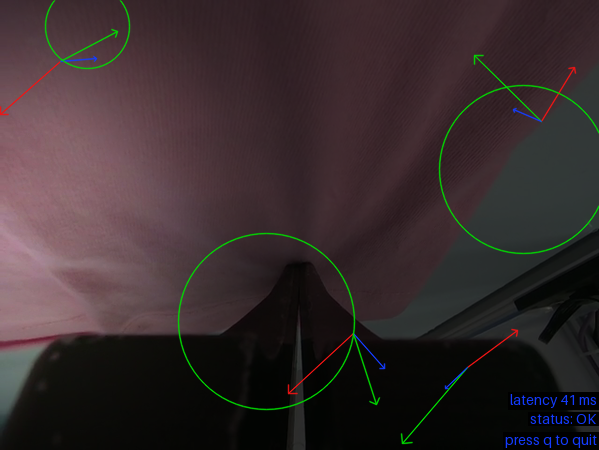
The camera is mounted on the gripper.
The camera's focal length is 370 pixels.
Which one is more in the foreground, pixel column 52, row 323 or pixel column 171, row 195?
Pixel column 171, row 195.

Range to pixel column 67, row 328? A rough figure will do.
0.14 metres.

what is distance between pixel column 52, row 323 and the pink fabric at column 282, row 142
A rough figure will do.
0.12 metres.

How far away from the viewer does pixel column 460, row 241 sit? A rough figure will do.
0.17 metres.

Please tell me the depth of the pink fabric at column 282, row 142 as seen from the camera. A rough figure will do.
0.08 metres.

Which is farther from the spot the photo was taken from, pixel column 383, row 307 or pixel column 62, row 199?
Pixel column 383, row 307.

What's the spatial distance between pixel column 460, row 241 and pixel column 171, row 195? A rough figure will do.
0.13 metres.

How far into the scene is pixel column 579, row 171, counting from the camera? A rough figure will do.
0.14 metres.

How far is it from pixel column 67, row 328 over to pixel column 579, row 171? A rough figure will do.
0.20 metres.

